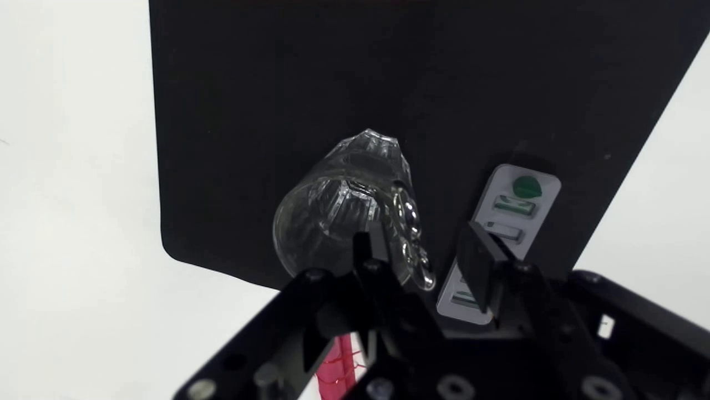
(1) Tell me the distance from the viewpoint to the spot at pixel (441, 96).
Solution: Close to 0.275 m.
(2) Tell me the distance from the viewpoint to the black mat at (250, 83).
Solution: Close to 0.295 m.
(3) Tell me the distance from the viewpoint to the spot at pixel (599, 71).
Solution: Close to 0.252 m.
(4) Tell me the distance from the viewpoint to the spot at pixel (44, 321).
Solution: Close to 0.471 m.
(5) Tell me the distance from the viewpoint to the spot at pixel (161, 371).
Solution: Close to 0.474 m.
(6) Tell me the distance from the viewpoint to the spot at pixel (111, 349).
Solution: Close to 0.473 m.
